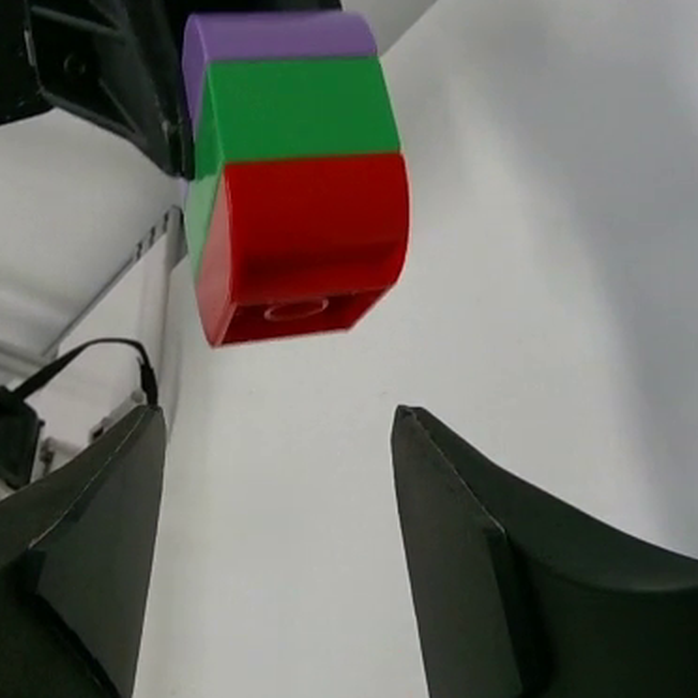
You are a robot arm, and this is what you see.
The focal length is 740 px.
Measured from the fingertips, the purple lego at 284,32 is 7 centimetres away.
